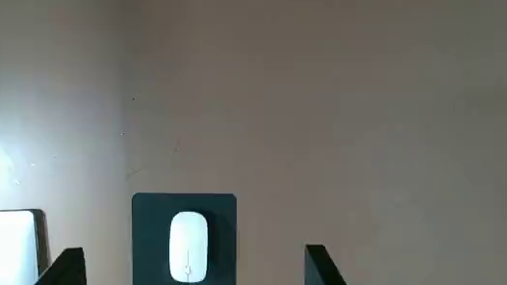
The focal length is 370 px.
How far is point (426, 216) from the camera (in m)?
0.575
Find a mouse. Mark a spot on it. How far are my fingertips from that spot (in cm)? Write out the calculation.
Where the fingertips would meet: pixel (198, 247), depth ~ 15.6 cm
Mouse: pixel (187, 246), depth ~ 56.3 cm
Forward = object depth - fingertip depth = 56.3 - 15.6 = 40.7 cm
Right of the fingertips ~ -3.9 cm
Down from the fingertips ~ 14.0 cm
Straight-line distance = sqrt(forward**2 + right**2 + down**2) = sqrt(40.7**2 + (-3.9)**2 + 14.0**2) = 43.2 cm
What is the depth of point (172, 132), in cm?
57.7
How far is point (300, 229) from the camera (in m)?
0.581
